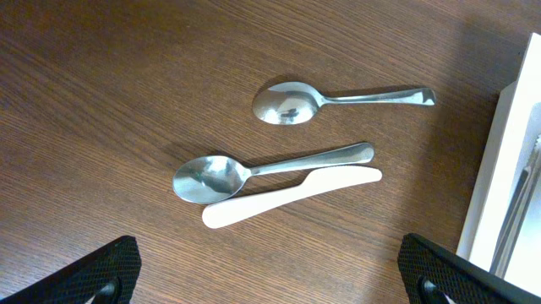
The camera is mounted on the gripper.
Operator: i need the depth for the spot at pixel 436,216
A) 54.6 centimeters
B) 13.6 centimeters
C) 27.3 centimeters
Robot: C
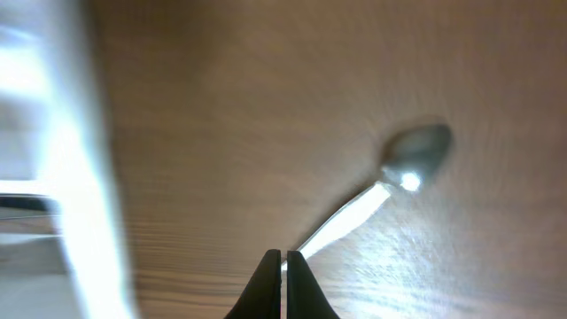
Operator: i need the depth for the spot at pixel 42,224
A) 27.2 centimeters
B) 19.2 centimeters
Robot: B
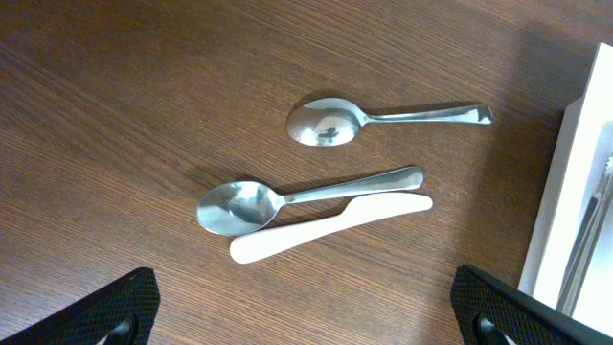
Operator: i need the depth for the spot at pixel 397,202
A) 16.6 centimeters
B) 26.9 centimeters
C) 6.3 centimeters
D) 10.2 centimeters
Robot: B
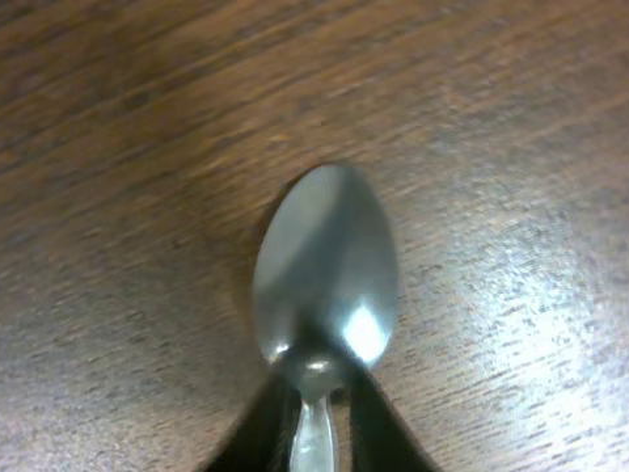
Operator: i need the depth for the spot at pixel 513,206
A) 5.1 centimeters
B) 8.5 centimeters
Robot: B
